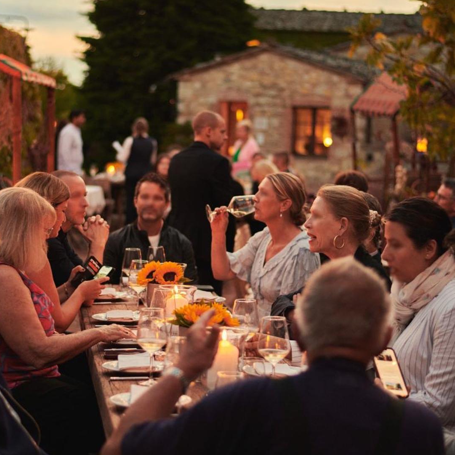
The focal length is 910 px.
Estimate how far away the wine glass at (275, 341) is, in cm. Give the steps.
Opposite edges: (274, 316), (274, 374)
Actual size ~ 17.7 cm
Apparent size = 374 - 316 = 58 px
Distance from the camera = focal length * actual size / apparent size = 910 * 17.7 / 58 = 277.7 cm
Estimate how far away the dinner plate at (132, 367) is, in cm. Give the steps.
Opposite edges: (101, 365), (163, 365)
Actual size ~ 20.9 cm
Apparent size = 163 - 101 = 62 px
Distance from the camera = focal length * actual size / apparent size = 910 * 20.9 / 62 = 306.8 cm
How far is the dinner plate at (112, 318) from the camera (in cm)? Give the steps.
Opposite edges: (92, 316), (139, 318)
Actual size ~ 21.0 cm
Apparent size = sqrt((139 - 92)**2 + (318 - 316)**2) = 47 px
Distance from the camera = focal length * actual size / apparent size = 910 * 21.0 / 47 = 406.6 cm
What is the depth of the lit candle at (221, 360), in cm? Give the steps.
Opposite edges: (227, 332), (207, 388)
Actual size ~ 18.7 cm
Apparent size = sqrt((227 - 207)**2 + (388 - 332)**2) = 59 px
Distance from the camera = focal length * actual size / apparent size = 910 * 18.7 / 59 = 288.4 cm
